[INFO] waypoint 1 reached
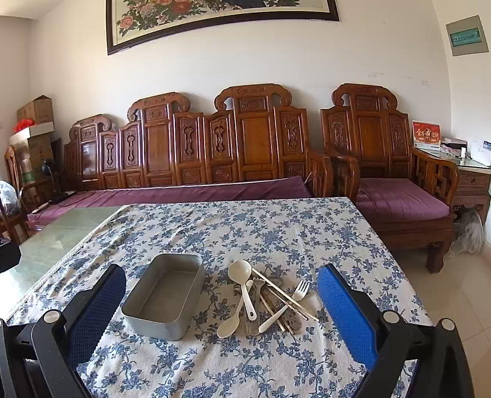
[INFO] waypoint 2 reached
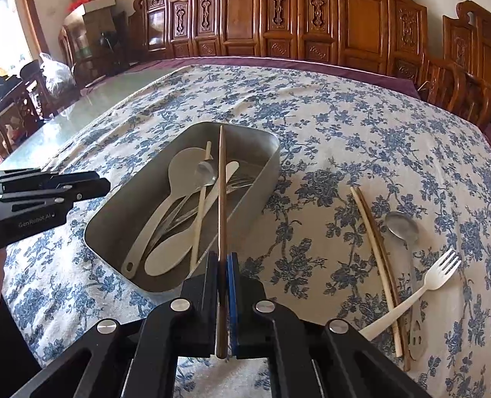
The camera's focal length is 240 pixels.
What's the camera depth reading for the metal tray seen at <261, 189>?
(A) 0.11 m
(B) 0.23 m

(B) 0.23 m

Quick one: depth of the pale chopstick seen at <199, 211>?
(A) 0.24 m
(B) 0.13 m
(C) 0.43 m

(A) 0.24 m

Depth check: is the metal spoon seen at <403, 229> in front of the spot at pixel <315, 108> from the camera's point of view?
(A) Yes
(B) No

(A) Yes

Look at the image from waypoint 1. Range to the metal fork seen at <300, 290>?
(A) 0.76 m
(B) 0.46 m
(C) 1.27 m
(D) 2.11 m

(B) 0.46 m

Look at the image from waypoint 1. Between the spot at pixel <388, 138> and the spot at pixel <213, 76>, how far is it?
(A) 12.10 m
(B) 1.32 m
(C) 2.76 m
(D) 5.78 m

(B) 1.32 m

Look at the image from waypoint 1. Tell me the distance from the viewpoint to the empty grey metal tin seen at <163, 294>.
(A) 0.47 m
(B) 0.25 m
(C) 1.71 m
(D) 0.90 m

(A) 0.47 m

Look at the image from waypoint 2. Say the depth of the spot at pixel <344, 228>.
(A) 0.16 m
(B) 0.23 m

(B) 0.23 m

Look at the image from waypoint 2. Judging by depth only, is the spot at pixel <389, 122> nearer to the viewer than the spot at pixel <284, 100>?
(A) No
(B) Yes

(B) Yes

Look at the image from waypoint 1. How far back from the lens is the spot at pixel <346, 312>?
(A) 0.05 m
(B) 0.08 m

(B) 0.08 m

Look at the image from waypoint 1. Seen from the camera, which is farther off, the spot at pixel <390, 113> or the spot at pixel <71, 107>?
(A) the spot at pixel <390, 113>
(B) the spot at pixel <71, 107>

(B) the spot at pixel <71, 107>

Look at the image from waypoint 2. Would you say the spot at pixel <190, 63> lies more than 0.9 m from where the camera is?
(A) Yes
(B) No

(A) Yes

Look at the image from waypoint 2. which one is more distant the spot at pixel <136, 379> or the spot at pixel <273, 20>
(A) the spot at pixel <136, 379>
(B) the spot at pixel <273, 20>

(B) the spot at pixel <273, 20>

